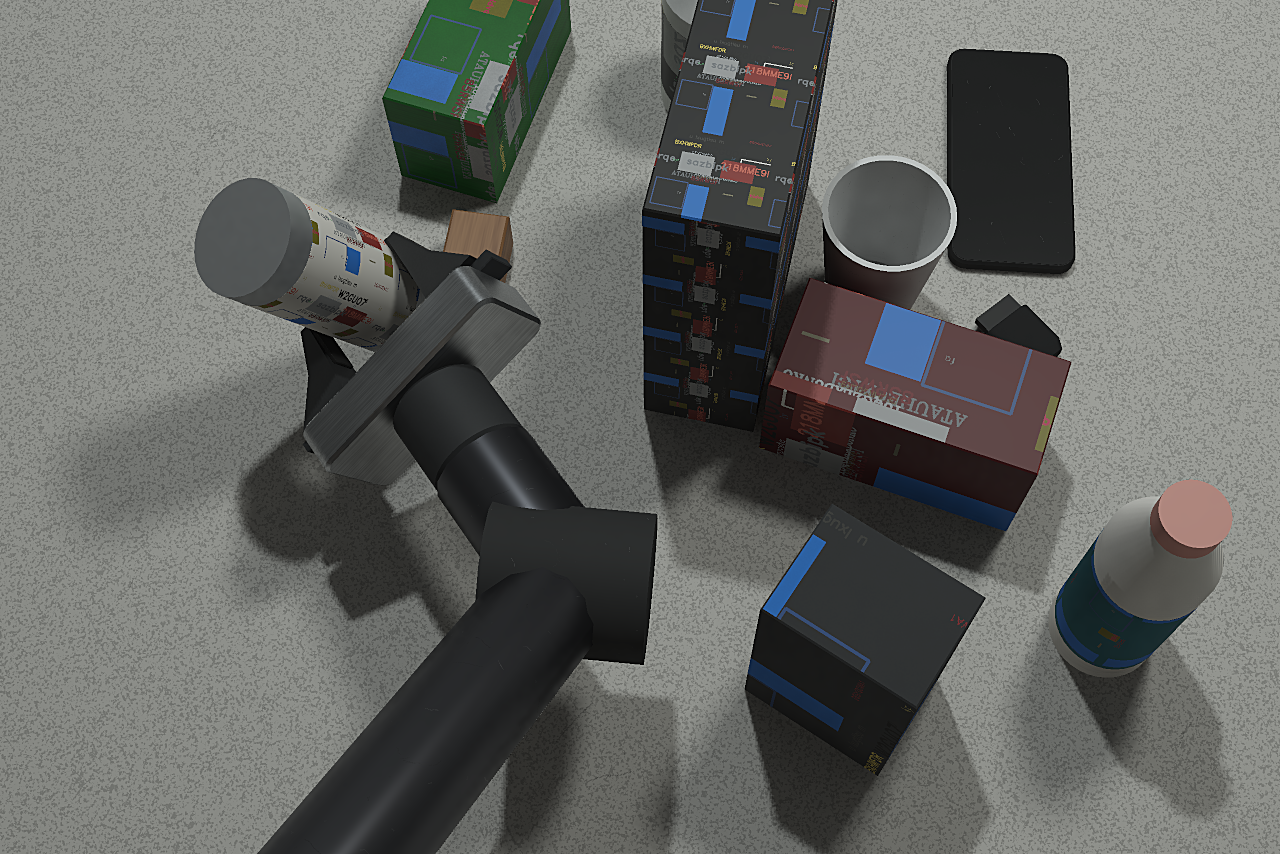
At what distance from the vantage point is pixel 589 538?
696 millimetres

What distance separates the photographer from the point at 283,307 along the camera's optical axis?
2.456 feet

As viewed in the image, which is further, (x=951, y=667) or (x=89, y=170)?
(x=89, y=170)

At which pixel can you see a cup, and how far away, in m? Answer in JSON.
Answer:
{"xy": [886, 227], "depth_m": 0.883}

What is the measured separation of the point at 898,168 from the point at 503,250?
0.211 meters

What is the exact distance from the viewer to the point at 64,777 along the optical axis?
0.802 m

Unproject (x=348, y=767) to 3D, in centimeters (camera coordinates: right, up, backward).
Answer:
(-10.5, -12.2, -60.2)

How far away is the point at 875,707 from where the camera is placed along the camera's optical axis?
28.10 inches

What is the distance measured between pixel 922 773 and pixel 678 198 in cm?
30.5

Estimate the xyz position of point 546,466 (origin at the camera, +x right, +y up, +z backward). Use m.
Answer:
(-0.041, -0.017, -0.732)

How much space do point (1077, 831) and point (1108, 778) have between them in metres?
0.030

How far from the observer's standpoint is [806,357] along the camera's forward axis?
0.805m

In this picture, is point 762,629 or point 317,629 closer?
point 762,629

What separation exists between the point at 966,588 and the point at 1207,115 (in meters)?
0.395

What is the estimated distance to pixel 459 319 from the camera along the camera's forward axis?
2.430 feet

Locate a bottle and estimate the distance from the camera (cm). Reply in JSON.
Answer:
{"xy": [303, 264], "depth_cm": 73.4}

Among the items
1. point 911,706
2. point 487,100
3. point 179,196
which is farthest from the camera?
point 179,196

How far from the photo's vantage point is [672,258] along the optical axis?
0.726 meters

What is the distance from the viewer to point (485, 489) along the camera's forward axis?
720 millimetres
